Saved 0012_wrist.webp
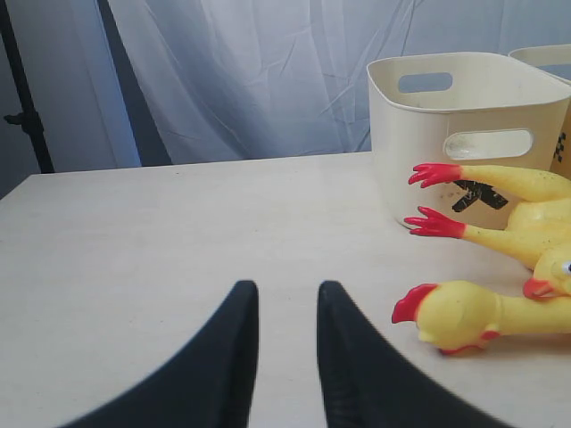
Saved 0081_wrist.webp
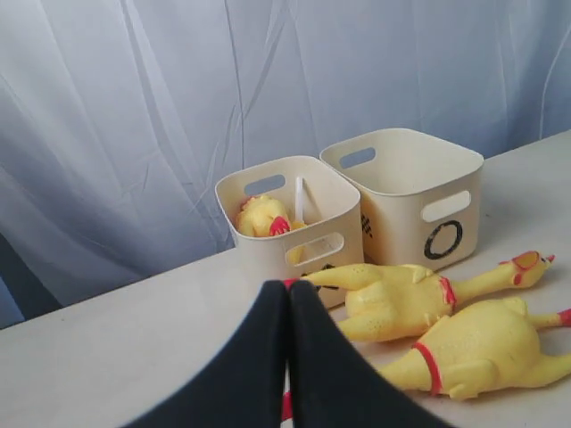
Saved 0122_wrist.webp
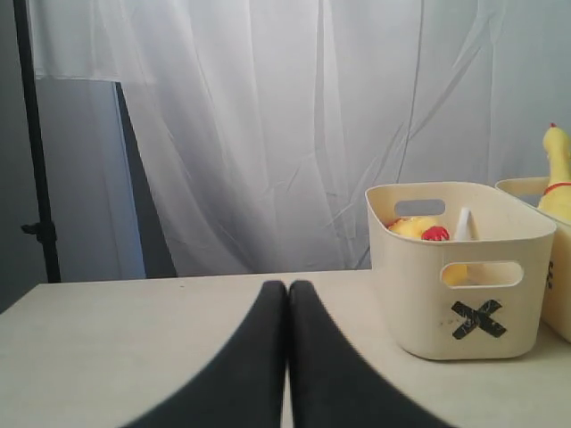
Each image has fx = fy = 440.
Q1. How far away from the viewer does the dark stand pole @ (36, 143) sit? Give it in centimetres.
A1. 78.9

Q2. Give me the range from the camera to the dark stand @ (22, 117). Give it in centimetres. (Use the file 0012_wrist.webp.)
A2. 76.4

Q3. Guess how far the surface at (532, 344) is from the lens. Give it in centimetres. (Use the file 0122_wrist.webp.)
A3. 47.8

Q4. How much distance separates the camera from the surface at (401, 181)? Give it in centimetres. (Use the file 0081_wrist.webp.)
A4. 82.9

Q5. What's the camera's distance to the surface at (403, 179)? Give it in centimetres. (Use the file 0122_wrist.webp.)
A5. 82.7

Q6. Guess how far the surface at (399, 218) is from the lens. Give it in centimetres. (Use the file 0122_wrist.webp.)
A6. 68.2

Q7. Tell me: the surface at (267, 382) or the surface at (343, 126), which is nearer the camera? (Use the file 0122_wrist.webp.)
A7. surface at (267, 382)

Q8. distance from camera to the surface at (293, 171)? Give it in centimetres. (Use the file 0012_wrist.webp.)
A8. 65.6

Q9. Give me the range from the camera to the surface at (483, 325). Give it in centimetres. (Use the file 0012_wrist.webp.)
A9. 31.3

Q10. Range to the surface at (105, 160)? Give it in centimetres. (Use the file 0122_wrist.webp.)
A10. 94.7

